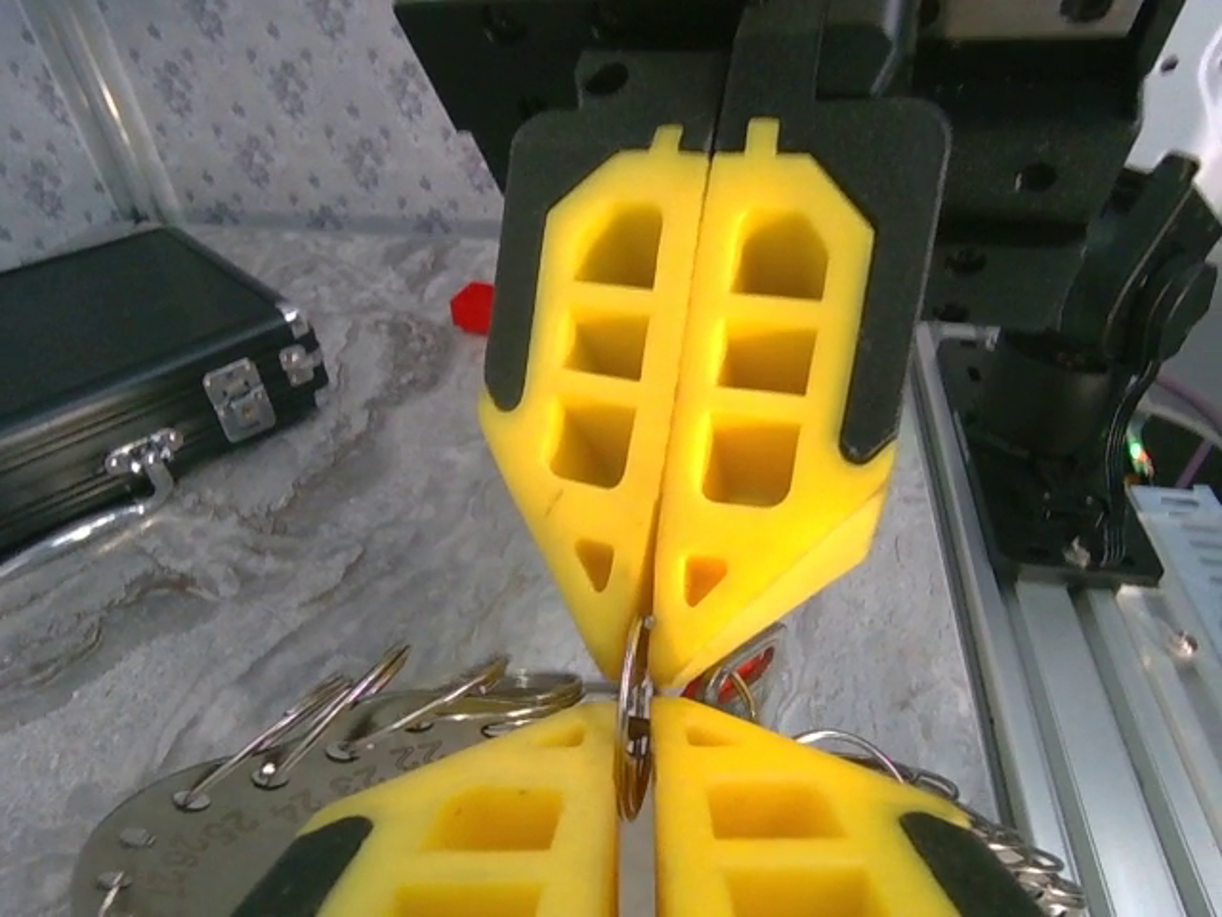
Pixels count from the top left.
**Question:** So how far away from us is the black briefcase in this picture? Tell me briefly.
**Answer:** The z-distance from the camera to the black briefcase is 36.5 centimeters.

